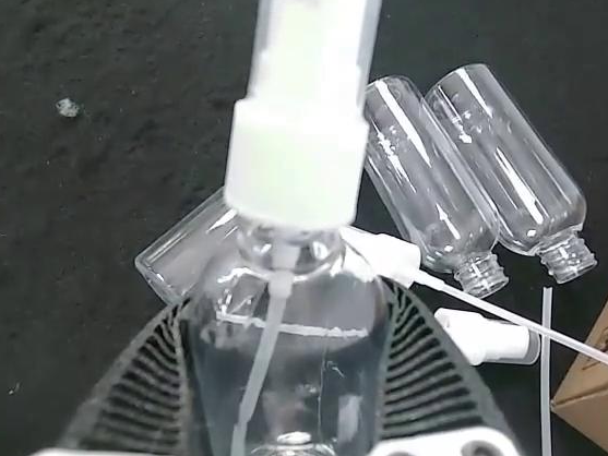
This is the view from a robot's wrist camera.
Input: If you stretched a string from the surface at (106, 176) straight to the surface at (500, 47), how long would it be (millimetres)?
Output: 247
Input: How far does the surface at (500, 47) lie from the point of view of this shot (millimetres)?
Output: 312
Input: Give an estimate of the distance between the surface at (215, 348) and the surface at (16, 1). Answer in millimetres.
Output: 327
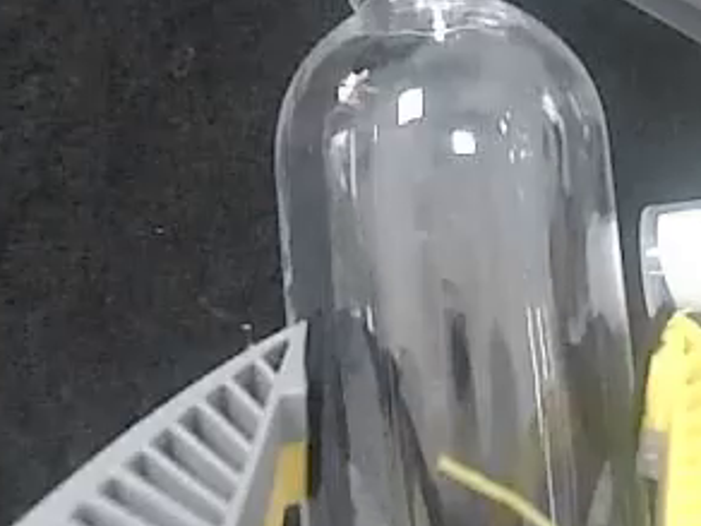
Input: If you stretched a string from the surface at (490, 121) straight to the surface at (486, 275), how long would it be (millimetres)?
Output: 18
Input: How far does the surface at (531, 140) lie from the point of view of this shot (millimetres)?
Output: 125
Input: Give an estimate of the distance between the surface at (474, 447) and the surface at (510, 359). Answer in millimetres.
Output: 11
